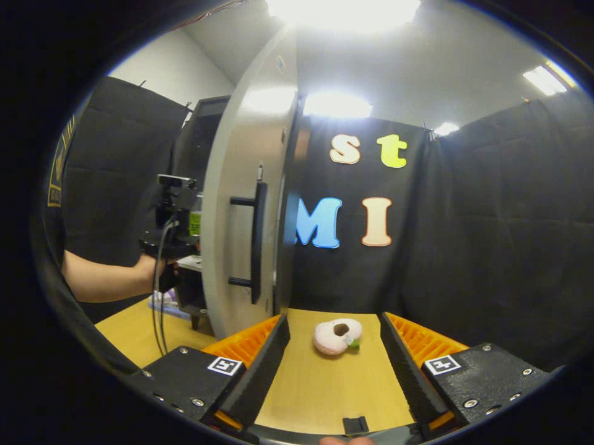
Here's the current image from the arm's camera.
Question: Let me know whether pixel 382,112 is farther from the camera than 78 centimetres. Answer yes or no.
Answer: Yes

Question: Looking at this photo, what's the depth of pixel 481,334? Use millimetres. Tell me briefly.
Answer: The depth of pixel 481,334 is 369 millimetres.

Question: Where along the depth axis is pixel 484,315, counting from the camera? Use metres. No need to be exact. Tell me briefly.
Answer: In this image, the depth of pixel 484,315 is roughly 0.40 metres.

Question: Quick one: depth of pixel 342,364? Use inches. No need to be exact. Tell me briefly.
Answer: From the lens, pixel 342,364 is about 15 inches away.

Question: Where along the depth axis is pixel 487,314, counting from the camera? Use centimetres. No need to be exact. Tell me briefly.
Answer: Pixel 487,314 is at a depth of 38 centimetres.

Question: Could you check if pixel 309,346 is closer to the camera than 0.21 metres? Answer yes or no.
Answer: No

